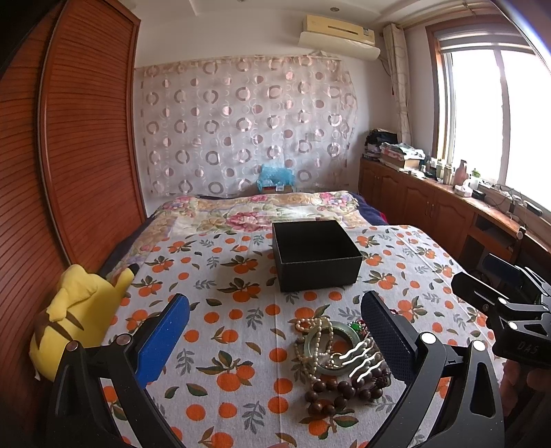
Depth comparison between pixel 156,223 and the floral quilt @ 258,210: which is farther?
floral quilt @ 258,210
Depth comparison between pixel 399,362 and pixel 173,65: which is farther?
pixel 173,65
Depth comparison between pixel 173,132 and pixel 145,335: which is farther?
pixel 173,132
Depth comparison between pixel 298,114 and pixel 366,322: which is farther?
pixel 298,114
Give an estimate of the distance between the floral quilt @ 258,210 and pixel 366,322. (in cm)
129
